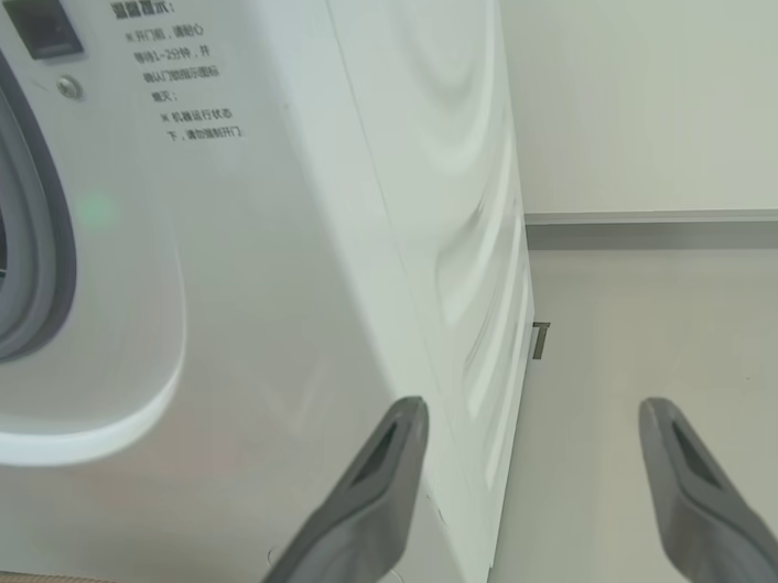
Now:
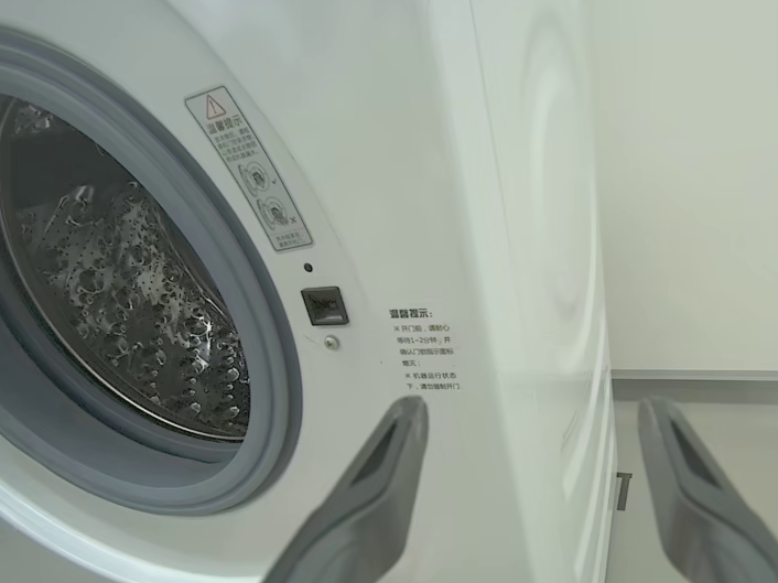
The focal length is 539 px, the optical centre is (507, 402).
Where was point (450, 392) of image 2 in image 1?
[229, 141]
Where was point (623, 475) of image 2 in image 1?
[540, 324]
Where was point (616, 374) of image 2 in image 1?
[531, 218]
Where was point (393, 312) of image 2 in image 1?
[118, 8]
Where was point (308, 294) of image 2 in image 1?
[14, 8]
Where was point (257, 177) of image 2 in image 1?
out of view
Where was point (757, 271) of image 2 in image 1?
[685, 88]
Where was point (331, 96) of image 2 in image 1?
out of view
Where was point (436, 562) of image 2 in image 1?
[278, 394]
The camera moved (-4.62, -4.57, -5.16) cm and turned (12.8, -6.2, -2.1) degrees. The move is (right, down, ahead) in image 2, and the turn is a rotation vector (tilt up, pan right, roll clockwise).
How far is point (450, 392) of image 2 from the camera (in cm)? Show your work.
Same point in image 1: (229, 141)
Lens distortion: small
With the camera's turn undone = (229, 141) rotated by (-12.8, 6.2, 2.1) degrees = (323, 278)
Shift in x = 323 − 450 = -127 px
Pixels from centre = 323 − 507 = -184 px
Depth = (focal length × move right − pixels from centre × move ahead) ÷ shift = (539 × (-4.62) − (-184) × (-5.16)) ÷ (-127) = (-2490.18 − 949.44) ÷ (-127) = -3439.62 ÷ (-127) = 27.1 cm
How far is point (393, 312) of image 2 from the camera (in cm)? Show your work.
Same point in image 1: (118, 8)
Lens distortion: too large to triangulate
Depth by eye ≈ 25.4 cm
